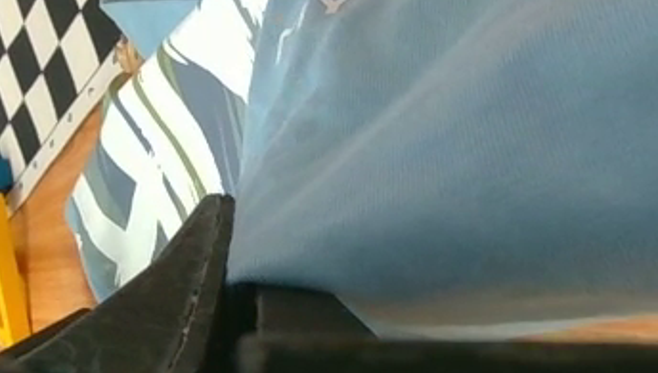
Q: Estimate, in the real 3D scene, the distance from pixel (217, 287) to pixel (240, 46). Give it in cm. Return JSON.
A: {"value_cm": 19}
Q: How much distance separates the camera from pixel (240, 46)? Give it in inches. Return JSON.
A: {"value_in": 11}
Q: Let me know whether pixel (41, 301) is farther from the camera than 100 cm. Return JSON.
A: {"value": false}
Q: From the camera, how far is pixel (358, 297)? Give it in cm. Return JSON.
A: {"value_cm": 11}
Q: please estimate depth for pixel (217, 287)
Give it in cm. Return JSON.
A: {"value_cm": 10}
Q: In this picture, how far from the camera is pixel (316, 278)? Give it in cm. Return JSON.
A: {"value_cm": 11}
